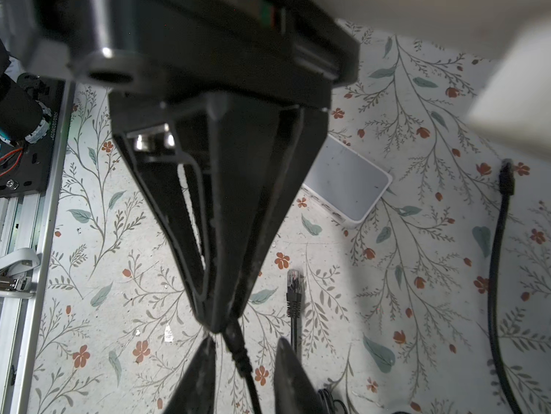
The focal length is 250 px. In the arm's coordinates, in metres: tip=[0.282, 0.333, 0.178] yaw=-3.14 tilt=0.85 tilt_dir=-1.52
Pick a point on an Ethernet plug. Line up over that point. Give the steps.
Ethernet plug: at (293, 279)
Going straight down, the gripper lands at: (241, 351)
Error right in the picture ≈ 0.044 m
Error up in the picture ≈ 0.044 m
Picture right, in the arm's axes = (cos(yaw), sin(yaw)) = (cos(-3.14), sin(-3.14)) = (-1.000, -0.002)
Picture up, in the arm's axes = (-sin(yaw), cos(yaw)) = (0.002, -1.000)
Move = error right × picture right + error up × picture up = 0.044 × (-1.000, -0.002) + 0.044 × (0.002, -1.000) = (-0.044, -0.044) m
Goal = tip + move = (0.282, 0.333) + (-0.044, -0.044) = (0.238, 0.289) m
Length of the move = √((-0.044)² + (-0.044)²) = 0.062 m
Lined up before moving (within 0.02 m)? 0.062 ≥ 0.02, so no
